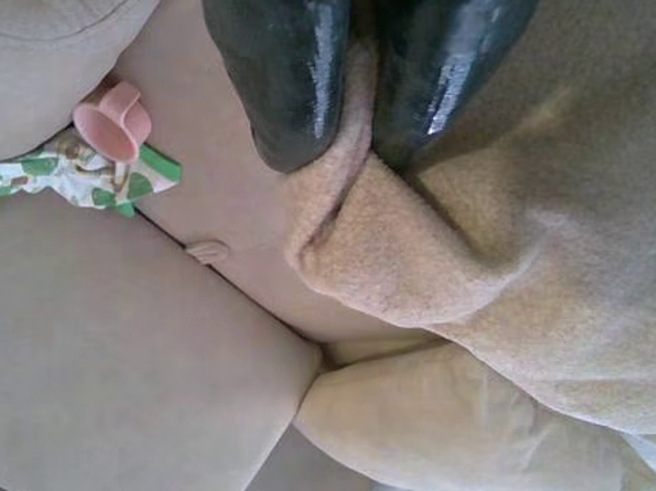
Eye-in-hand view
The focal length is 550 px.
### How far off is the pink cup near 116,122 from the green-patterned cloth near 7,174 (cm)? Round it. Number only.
15

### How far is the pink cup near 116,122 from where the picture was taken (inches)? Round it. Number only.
20

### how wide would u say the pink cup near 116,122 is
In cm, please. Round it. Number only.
7

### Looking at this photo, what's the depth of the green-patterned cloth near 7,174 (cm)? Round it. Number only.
56

